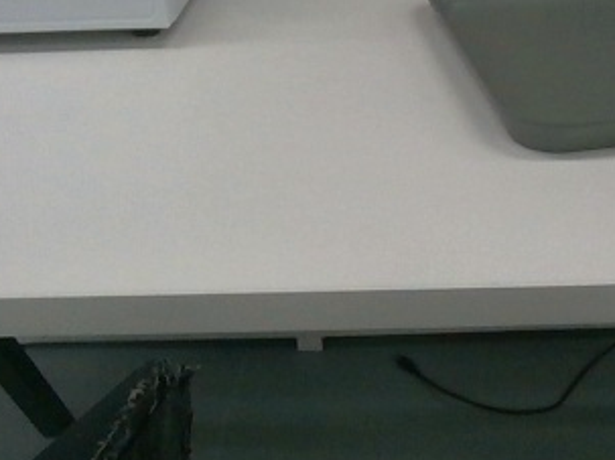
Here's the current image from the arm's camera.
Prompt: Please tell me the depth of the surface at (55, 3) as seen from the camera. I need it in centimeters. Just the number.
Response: 53.1

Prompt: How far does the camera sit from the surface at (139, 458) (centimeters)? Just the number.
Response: 9.1

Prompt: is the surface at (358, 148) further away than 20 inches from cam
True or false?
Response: false

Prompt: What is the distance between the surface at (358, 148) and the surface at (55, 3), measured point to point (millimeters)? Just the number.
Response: 240

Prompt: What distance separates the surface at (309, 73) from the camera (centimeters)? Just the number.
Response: 49.7

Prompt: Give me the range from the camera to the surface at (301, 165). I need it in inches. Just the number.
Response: 15.7

